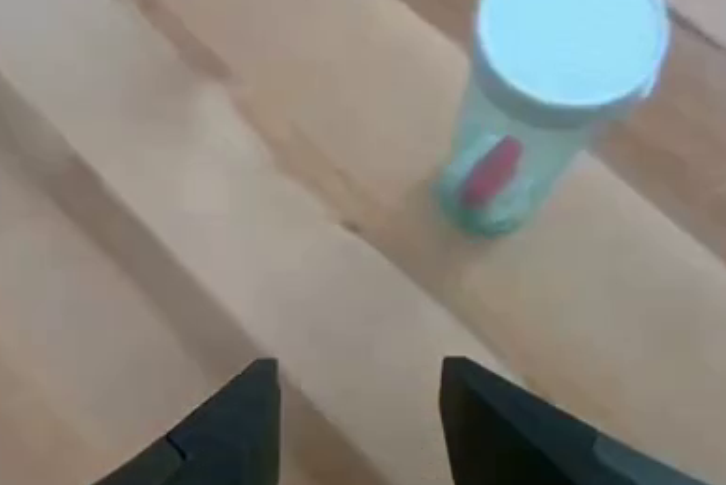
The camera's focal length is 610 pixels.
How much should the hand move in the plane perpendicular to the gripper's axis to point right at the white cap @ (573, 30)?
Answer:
Right by 2.5 cm, up by 5.8 cm.
